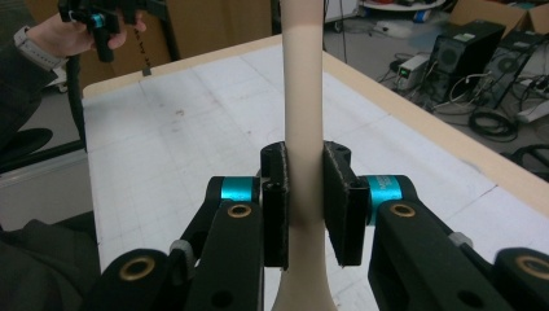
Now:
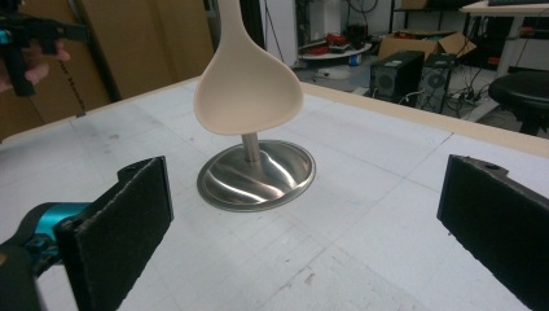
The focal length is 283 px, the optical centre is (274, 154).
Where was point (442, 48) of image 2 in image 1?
[529, 22]
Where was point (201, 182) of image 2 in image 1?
hidden
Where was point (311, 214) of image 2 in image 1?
hidden
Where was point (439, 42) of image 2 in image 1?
[529, 11]
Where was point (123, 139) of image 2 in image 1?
[188, 117]
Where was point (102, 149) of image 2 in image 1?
[171, 126]
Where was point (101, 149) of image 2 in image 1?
[170, 126]
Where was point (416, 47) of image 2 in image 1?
[498, 17]
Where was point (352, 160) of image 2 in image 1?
hidden
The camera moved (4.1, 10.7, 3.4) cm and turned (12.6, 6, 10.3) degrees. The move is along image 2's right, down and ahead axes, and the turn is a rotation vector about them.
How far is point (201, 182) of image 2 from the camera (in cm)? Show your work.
In image 1: hidden, so can't triangulate
Depth ~ 34.4 cm
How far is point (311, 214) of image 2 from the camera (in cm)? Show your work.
In image 1: hidden, so can't triangulate
Depth ~ 28.0 cm
